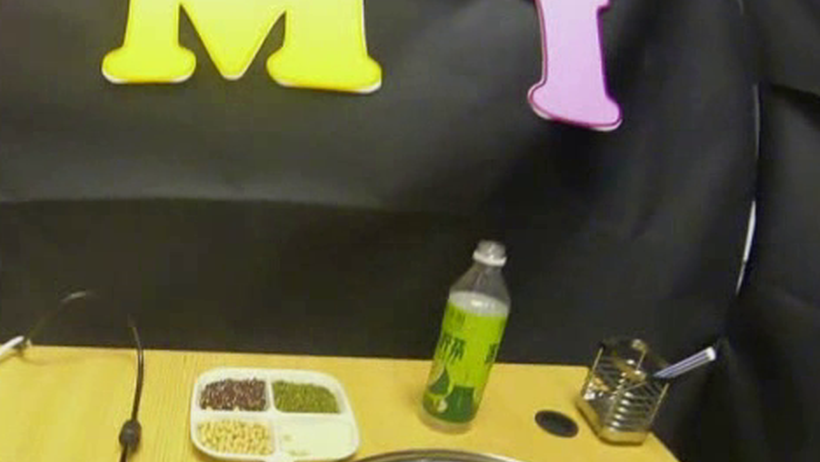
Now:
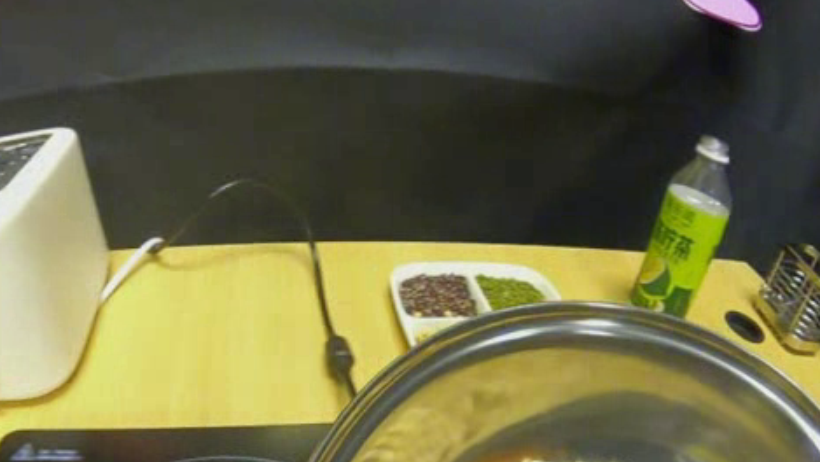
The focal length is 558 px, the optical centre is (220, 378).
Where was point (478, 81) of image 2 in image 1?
[312, 208]
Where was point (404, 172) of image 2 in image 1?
[242, 290]
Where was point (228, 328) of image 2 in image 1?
[53, 409]
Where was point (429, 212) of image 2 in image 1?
[265, 326]
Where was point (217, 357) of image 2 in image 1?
[36, 430]
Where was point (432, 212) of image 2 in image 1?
[268, 326]
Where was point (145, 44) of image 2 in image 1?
[34, 170]
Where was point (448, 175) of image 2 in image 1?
[282, 293]
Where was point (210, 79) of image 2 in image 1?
[82, 203]
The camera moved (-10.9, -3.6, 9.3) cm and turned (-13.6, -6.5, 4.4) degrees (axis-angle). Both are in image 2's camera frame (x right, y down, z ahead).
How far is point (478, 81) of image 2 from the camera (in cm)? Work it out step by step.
Match in image 1: (312, 208)
Lens distortion: too large to triangulate
Estimated depth ≈ 45.1 cm
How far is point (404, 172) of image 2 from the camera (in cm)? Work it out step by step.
Match in image 1: (242, 290)
Lens distortion: too large to triangulate
Estimated depth ≈ 53.5 cm
